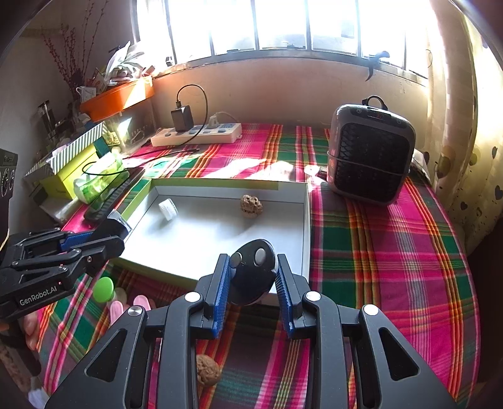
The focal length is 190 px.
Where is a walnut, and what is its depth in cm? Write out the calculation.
Pixel: (250, 205)
Edge pixels: (240, 206), (262, 206)
Size in the image = 262 − 240 = 22 px
Actual size ≈ 2.7 cm
Depth = focal length × actual size / size in the image = 190 × 2.7 / 22 = 23.3 cm
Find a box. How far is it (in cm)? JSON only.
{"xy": [177, 252], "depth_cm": 21.9}
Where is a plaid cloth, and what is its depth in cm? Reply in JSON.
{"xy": [397, 257], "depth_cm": 18.0}
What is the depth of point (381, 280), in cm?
16.5
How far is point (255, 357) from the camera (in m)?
0.132
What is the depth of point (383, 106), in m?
0.197
